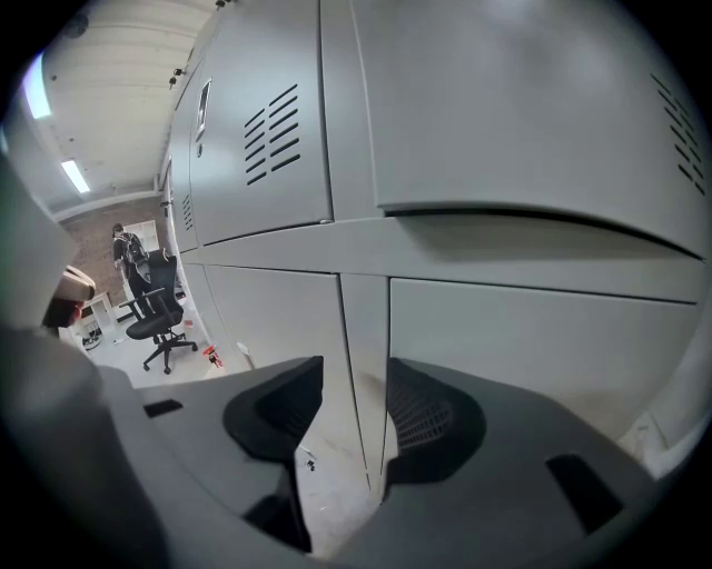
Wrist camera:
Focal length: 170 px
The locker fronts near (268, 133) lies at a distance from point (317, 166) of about 0.060 metres.
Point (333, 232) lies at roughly 0.094 metres from the camera.
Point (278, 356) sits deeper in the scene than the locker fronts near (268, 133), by 0.094 metres.
